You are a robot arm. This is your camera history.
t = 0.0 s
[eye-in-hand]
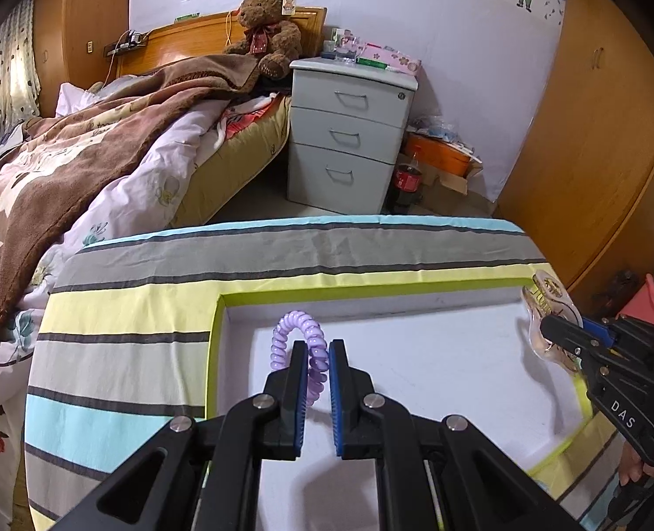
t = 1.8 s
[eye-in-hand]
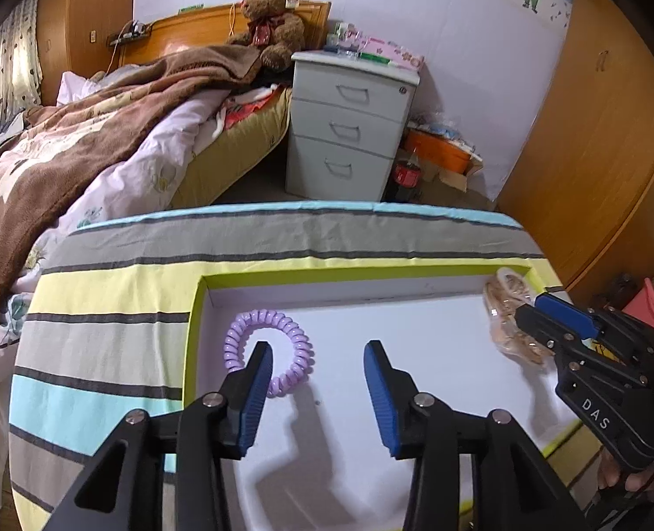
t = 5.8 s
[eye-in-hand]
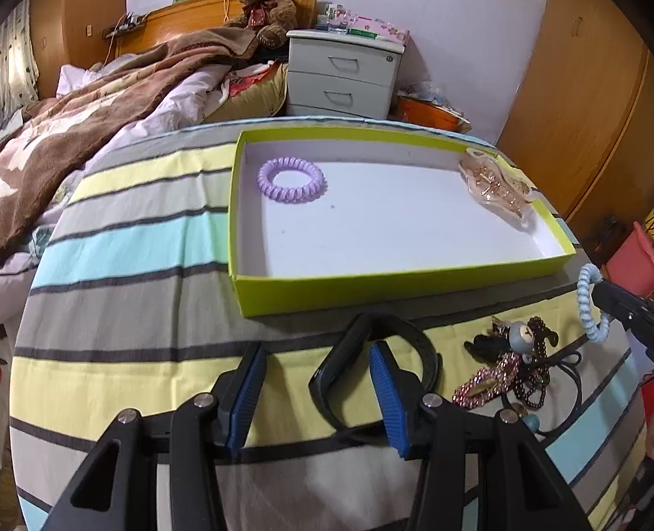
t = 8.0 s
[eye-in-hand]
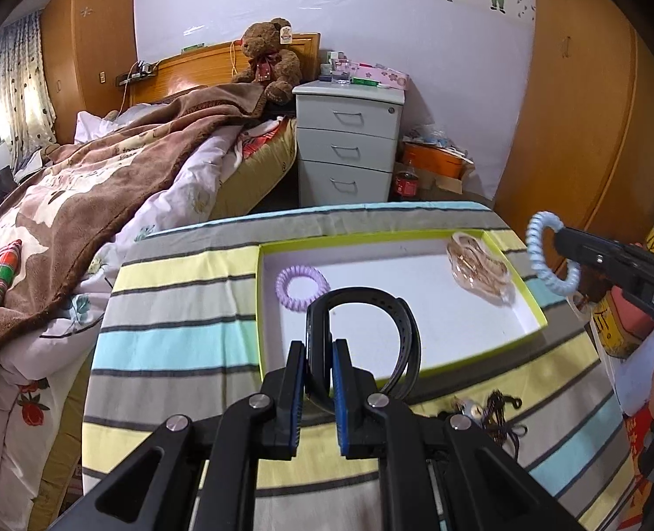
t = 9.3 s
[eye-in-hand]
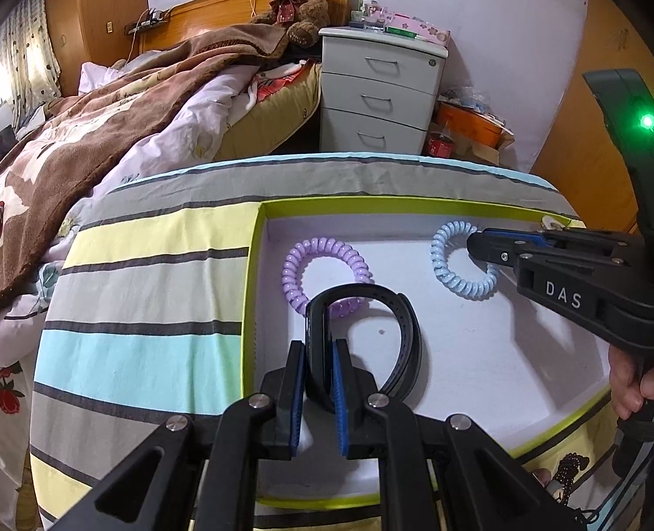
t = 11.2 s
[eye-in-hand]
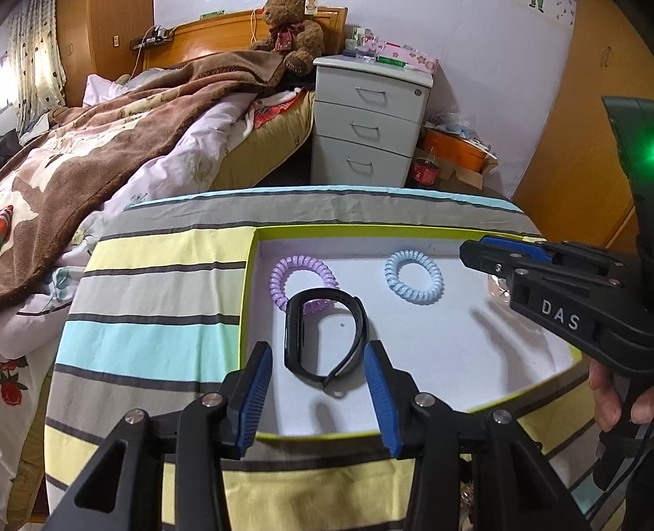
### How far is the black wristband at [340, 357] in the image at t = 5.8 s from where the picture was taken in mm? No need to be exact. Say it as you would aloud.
one hundred thirteen millimetres

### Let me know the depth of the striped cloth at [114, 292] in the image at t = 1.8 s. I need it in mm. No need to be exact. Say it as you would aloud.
one hundred fifty-nine millimetres

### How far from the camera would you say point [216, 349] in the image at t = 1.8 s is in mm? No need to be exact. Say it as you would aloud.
one hundred forty-five millimetres

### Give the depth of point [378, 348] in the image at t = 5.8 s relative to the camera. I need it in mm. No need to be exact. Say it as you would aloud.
one hundred ten millimetres

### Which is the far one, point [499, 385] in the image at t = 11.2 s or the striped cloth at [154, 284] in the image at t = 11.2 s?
the striped cloth at [154, 284] in the image at t = 11.2 s

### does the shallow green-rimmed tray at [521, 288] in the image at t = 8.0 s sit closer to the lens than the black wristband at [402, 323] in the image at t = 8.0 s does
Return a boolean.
false

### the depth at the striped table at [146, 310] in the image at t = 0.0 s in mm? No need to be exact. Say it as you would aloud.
one hundred seventy millimetres

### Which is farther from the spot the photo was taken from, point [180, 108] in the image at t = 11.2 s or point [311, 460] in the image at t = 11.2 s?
point [180, 108] in the image at t = 11.2 s

